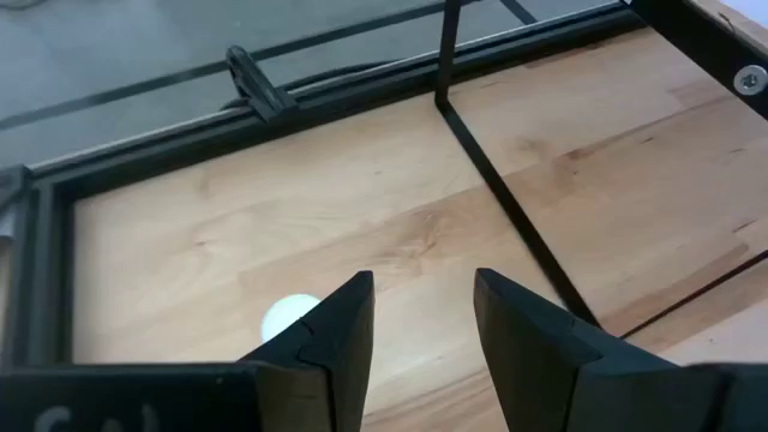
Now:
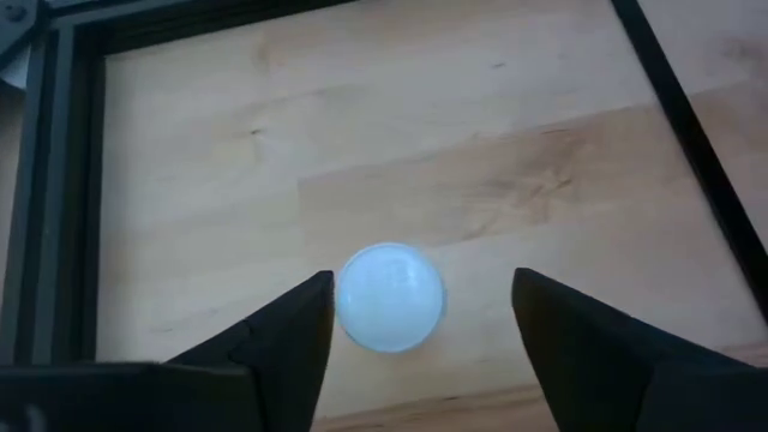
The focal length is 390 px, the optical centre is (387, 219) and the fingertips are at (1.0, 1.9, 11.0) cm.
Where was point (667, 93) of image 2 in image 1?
[489, 176]
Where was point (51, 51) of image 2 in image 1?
[33, 205]
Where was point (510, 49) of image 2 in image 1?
[384, 161]
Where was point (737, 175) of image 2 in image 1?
[540, 224]
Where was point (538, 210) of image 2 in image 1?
[414, 268]
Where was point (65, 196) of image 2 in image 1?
[46, 315]
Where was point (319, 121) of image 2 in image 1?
[251, 228]
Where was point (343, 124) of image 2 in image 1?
[269, 228]
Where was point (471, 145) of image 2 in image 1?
[363, 230]
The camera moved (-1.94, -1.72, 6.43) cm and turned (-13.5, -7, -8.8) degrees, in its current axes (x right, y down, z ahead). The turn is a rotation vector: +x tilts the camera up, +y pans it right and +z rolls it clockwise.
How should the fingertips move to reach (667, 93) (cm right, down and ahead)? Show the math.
In image 1: (489, 176)
Lens distortion: small
Without the rotation = (489, 176) rotated by (13.5, 7, 8.8) degrees = (562, 97)
Parallax in x = 562 - 667 = -105 px
Pixels from centre = 562 - 387 = 175 px
Depth = (focal length * move right - pixels from centre * move ahead) / parallax = (390 * (-1.94) - 175 * 6.43) / (-105) = (-756.6 - 1125.25) / (-105) = -1881.85 / (-105) = 17.9 cm
Right of the camera ≈ 13.0 cm
Down from the camera ≈ -5.9 cm
Offset = (right, down, depth) - fingertips = (13.0, -5.9, 17.9) - (1.0, 1.9, 11.0) = (12.0, -7.8, 6.9) cm
Between the fingers? no
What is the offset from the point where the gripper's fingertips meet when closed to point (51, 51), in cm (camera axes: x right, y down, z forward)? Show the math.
In image 1: (33, 205)
Lens distortion: small
Without the rotation = (33, 205) rotated by (13.5, 7, 8.8) degrees = (109, 68)
Parallax in x = 109 - 51 = 58 px
Pixels from centre = 109 - 387 = -278 px
Depth = (focal length * move right - pixels from centre * move ahead) / parallax = (390 * (-1.94) - (-278) * 6.43) / 58 = (-756.6 - (-1787.54)) / 58 = 1030.94 / 58 = 17.8 cm
Right of the camera ≈ -15.6 cm
Down from the camera ≈ -7.8 cm
Offset = (right, down, depth) - fingertips = (-15.6, -7.8, 17.8) - (1.0, 1.9, 11.0) = (-16.6, -9.7, 6.8) cm
Between the fingers? no
